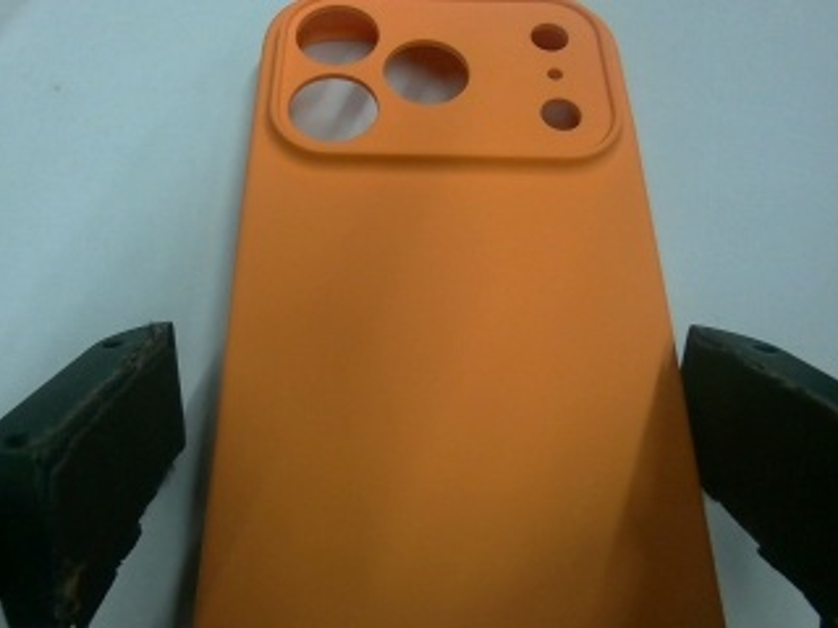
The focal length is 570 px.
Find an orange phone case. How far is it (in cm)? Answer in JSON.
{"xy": [456, 488], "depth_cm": 7.7}
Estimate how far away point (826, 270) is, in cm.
11.5
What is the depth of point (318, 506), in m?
0.077
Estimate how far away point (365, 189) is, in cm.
9.3
